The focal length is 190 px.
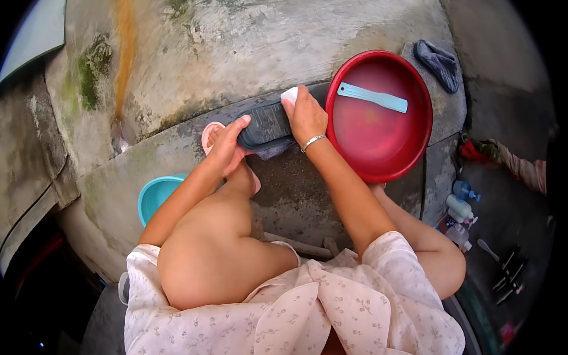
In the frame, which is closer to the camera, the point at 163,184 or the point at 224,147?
the point at 224,147

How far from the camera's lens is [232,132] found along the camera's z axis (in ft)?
1.096

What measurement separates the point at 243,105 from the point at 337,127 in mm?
283

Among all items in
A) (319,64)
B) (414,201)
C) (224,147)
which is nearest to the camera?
(224,147)

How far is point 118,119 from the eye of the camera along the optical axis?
59.0 cm

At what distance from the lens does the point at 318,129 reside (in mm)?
377

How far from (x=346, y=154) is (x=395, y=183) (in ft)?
0.980

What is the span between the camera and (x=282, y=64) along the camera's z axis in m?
0.514

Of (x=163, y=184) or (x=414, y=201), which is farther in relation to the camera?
(x=414, y=201)

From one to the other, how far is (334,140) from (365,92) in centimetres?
18.9

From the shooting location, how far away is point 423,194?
0.698m

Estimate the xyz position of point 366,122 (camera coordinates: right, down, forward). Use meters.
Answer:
(0.256, -0.166, 0.526)

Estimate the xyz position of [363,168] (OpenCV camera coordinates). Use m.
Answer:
(0.239, -0.025, 0.536)

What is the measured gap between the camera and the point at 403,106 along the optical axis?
0.484 meters

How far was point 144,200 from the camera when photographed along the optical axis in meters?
0.489

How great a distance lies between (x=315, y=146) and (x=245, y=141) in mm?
138

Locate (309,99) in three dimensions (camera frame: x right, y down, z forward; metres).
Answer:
(0.056, -0.164, 0.377)

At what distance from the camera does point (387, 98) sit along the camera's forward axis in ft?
1.556

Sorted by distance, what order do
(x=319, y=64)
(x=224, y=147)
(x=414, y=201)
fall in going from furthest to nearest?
1. (x=414, y=201)
2. (x=319, y=64)
3. (x=224, y=147)

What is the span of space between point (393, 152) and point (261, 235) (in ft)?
1.607

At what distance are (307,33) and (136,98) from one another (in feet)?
2.207

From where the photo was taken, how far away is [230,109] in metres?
0.513
